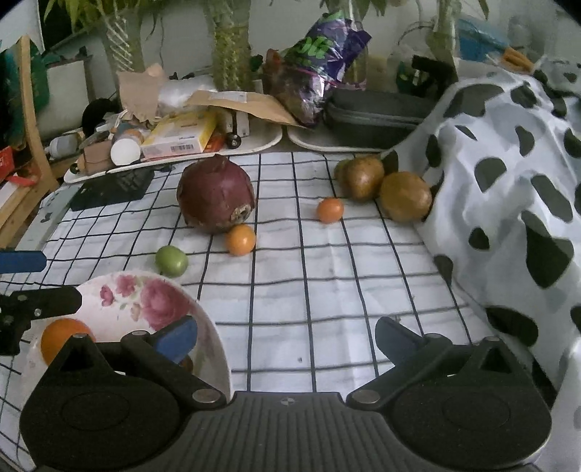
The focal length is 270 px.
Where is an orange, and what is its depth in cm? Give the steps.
Position in the image: (240, 238)
Opposite edges: (226, 247), (254, 233)
Apparent size = √((254 - 226)² + (247 - 233)²) = 31 px
True size ≈ 2.9 cm
Distance = focal length × true size / apparent size = 270 × 2.9 / 31 = 25.3 cm
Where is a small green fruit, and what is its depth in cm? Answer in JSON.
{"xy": [170, 259], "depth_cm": 23.5}
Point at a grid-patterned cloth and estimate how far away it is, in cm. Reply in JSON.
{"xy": [295, 308], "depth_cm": 22.1}
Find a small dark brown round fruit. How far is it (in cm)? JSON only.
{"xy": [404, 195], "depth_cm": 25.9}
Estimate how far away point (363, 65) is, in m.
0.42
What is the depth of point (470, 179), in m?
0.24
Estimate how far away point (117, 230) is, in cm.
29.7
